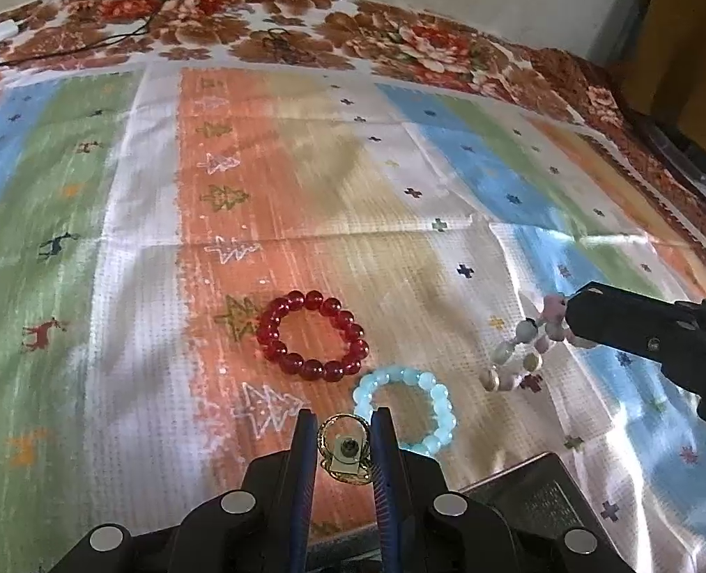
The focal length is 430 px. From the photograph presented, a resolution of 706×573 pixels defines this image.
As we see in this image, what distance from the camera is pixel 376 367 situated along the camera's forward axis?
28.3 cm

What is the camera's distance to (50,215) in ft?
0.982

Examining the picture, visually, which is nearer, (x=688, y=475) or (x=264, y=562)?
(x=264, y=562)

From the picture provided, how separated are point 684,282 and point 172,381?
68.2 cm

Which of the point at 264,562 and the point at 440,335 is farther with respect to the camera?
the point at 440,335

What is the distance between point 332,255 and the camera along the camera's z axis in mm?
348

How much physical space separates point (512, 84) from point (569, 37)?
0.464 m

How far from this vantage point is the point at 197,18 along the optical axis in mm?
712

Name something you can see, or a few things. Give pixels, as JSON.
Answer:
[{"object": "pastel bracelet", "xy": [524, 348]}, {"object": "gold ring", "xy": [344, 456]}]

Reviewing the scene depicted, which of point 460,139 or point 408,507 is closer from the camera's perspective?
point 408,507

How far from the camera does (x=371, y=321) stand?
31.0 cm

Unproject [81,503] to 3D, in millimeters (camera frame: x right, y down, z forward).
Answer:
(-137, 107, 163)

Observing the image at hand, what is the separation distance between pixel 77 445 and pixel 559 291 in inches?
16.74

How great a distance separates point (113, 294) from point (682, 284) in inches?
27.77

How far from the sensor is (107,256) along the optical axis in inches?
11.27

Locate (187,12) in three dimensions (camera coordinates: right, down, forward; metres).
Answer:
(-0.344, -0.596, 0.731)

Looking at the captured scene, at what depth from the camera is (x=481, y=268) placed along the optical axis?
1.251ft

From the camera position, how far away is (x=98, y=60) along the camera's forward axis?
55.2cm
